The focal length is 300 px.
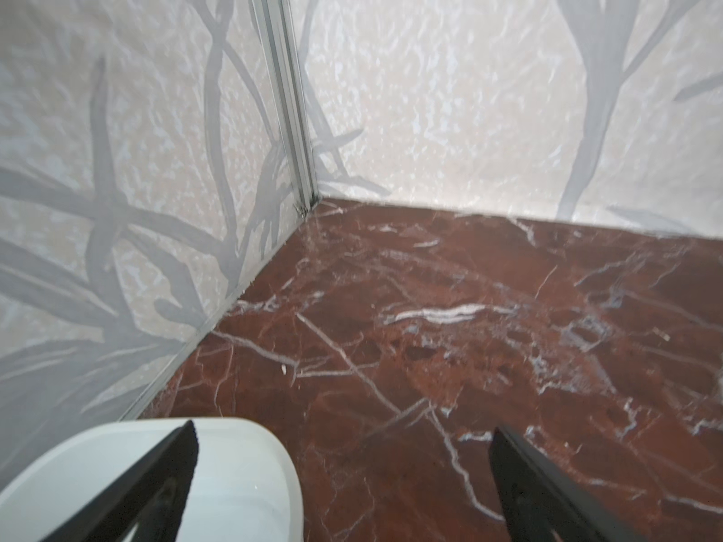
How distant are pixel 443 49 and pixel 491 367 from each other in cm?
34.4

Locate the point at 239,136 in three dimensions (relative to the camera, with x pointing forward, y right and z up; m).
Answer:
(0.387, -0.161, 0.165)

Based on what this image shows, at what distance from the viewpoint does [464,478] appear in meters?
0.203

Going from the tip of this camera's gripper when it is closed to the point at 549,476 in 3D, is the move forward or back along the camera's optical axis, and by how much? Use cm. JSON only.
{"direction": "back", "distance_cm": 2.1}

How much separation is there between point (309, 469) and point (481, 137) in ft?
1.338

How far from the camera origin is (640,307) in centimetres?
29.6

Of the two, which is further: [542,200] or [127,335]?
[542,200]

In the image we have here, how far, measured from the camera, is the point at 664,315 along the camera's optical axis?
0.949 ft

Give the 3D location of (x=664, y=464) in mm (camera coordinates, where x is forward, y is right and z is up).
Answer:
(205, 190, -114)

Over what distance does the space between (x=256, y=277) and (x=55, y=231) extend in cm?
18.3

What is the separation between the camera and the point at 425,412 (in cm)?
23.6

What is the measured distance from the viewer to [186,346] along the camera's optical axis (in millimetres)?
354

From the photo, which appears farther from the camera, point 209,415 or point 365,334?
point 365,334

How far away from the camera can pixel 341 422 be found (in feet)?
0.764

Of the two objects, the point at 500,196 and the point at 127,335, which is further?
the point at 500,196

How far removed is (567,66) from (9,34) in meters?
0.490

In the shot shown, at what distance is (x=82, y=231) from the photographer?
0.240 m

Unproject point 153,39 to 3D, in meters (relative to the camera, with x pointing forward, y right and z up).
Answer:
(0.269, -0.195, 0.202)

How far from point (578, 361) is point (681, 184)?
27.7 centimetres

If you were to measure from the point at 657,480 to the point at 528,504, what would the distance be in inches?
7.54

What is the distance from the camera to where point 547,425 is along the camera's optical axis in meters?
0.225

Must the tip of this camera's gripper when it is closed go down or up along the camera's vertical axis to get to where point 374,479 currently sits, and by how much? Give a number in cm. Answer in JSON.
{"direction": "down", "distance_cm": 8.0}

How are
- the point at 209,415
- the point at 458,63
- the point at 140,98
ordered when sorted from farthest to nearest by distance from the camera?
the point at 458,63
the point at 140,98
the point at 209,415

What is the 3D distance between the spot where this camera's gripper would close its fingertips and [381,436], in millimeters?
145

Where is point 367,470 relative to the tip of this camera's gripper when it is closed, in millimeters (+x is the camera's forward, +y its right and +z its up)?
(113, 10, -77)

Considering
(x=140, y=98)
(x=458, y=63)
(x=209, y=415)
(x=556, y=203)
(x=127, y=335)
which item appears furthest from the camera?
(x=556, y=203)

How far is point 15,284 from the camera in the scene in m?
0.206
